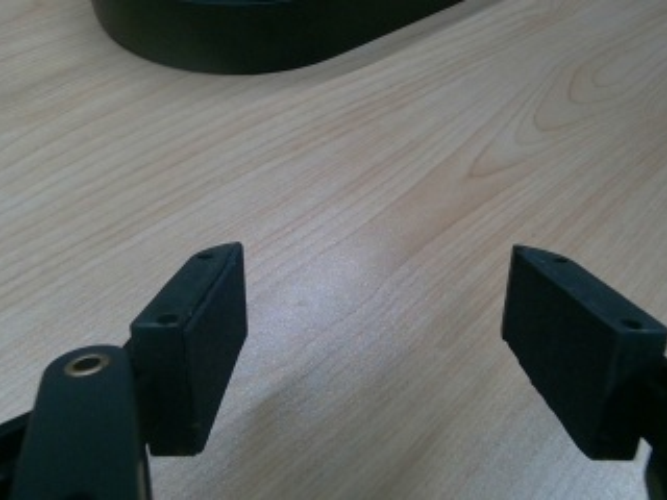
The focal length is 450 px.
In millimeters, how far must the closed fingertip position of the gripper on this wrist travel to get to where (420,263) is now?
39

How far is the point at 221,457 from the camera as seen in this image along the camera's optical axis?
11.1 centimetres

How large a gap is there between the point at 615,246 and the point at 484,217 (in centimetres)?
4.6

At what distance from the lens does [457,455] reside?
11.5 cm

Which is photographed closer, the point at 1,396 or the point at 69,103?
the point at 1,396

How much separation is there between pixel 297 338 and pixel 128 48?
0.541 ft

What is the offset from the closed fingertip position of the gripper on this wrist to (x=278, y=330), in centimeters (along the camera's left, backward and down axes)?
(2.6, -1.8, 1.6)

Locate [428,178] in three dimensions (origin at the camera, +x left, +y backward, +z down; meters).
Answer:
(-0.036, -0.171, -0.027)

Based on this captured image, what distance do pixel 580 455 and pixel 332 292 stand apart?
79mm

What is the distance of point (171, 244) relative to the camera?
5.81 inches

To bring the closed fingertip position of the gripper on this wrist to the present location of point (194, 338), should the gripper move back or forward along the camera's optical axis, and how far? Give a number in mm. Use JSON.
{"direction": "back", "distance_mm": 44}

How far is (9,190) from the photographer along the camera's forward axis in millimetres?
158

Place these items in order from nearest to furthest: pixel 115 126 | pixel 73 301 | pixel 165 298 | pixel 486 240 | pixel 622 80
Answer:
pixel 165 298, pixel 73 301, pixel 486 240, pixel 115 126, pixel 622 80

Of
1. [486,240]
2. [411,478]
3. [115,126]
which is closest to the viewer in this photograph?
[411,478]

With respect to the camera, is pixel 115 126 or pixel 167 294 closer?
pixel 167 294

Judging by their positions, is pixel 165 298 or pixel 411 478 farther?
pixel 411 478

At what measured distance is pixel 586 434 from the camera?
0.073m

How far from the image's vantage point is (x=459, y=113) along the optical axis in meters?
0.195

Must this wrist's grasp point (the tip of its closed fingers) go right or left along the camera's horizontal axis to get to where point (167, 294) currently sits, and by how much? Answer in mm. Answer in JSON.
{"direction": "left", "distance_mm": 37}

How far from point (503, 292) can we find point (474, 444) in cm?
4.9

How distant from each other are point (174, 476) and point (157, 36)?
6.85 inches

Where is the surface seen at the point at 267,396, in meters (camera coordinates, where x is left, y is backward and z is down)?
(0.018, -0.121, 0.039)

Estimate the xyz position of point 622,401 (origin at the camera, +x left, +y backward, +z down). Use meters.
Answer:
(-0.044, -0.068, 0.023)

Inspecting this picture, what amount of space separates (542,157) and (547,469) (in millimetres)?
119

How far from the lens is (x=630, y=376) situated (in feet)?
0.220

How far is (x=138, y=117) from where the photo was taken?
18.4 centimetres

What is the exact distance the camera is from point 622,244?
0.157m
